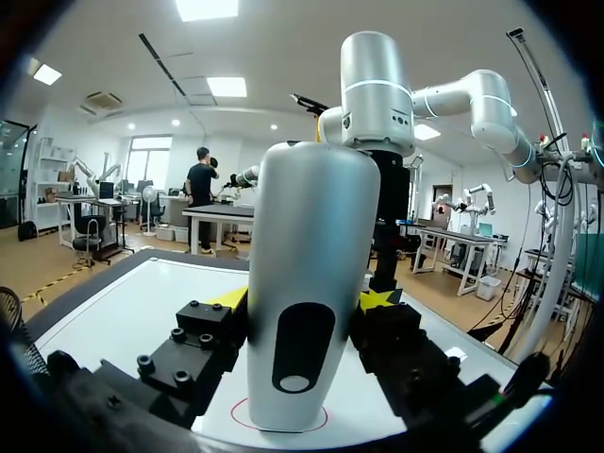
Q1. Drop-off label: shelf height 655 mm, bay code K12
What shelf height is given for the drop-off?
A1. 655 mm

Q2. At what distance from the camera does the point at (275, 109) appear, in m?
A2. Close to 3.40 m.

Q3. What is the distance between the camera and the point at (303, 284), in m?
A3. Its depth is about 0.07 m.

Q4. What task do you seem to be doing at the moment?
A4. I seem to be gripping a silver cylindrical object and placing it on or lifting it from a circle marked on the white tabletop.

Q5. closer one? the point at (426, 268) / the point at (182, 150)
A5. Looks like the point at (426, 268).

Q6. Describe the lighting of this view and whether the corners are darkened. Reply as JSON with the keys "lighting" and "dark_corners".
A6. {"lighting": "bright indoor", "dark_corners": true}

Q7. Which of these two is further from the camera: the point at (325, 68), the point at (300, 372)?
A7. The point at (325, 68) is the more distant one.

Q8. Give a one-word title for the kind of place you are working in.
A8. Lab

